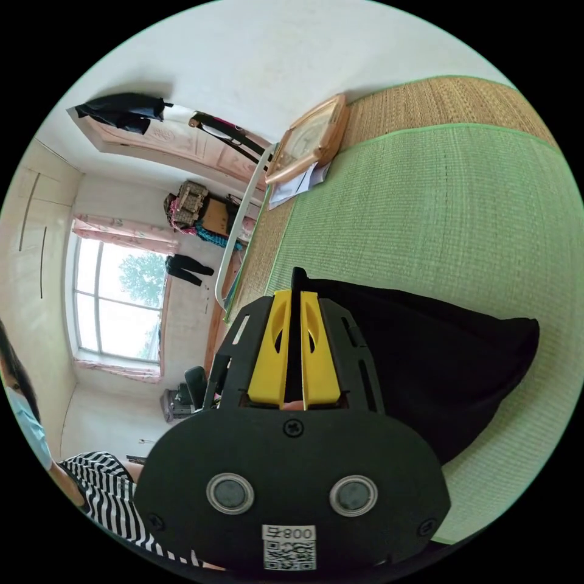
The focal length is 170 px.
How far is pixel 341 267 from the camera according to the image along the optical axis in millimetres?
323

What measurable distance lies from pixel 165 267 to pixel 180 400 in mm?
2414

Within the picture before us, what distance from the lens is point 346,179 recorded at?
343mm

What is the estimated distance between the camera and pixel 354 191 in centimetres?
31.9

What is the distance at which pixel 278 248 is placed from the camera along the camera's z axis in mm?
522

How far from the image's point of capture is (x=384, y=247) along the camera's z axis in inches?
10.07

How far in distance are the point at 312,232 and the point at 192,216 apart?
184.3 centimetres

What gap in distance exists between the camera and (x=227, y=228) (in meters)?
1.96

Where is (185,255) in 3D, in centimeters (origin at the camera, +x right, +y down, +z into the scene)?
(-166.6, -63.0, 226.0)

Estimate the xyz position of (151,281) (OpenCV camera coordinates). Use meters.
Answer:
(-2.394, -0.263, 2.248)

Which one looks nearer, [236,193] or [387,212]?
[387,212]

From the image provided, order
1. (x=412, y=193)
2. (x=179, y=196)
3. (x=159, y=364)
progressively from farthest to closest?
(x=159, y=364)
(x=179, y=196)
(x=412, y=193)

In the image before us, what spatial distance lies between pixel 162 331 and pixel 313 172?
3.21m

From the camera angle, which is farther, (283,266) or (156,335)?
(156,335)

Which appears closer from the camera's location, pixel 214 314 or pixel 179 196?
pixel 179 196

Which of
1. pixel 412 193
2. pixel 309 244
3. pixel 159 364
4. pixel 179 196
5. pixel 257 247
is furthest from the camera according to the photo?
pixel 159 364

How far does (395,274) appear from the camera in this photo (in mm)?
236

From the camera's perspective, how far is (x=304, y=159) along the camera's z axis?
1.284 feet

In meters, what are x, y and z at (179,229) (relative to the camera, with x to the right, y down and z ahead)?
(-1.323, -0.769, 1.603)

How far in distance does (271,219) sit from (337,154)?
0.34 meters

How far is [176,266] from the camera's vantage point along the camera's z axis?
2.21 metres

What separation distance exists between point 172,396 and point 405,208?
3.97 m

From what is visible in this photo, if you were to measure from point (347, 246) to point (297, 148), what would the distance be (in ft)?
1.46
